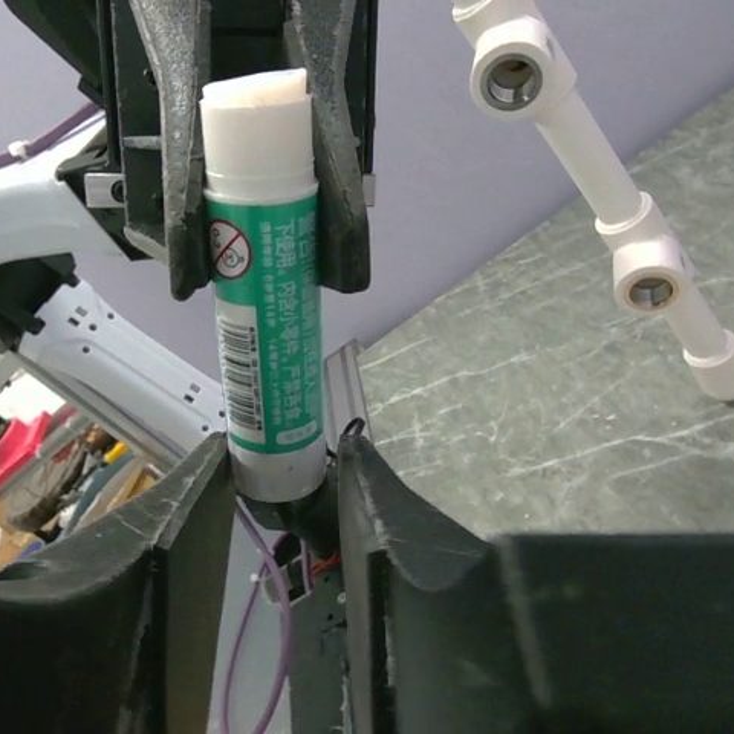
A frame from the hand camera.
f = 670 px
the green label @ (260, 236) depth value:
10.3 cm
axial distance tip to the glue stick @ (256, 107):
1.1 cm
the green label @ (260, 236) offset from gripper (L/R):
0.3 cm to the left
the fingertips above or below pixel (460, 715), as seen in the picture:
above
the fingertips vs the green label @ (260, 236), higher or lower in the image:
lower
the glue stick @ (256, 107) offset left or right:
0.3 cm to the left
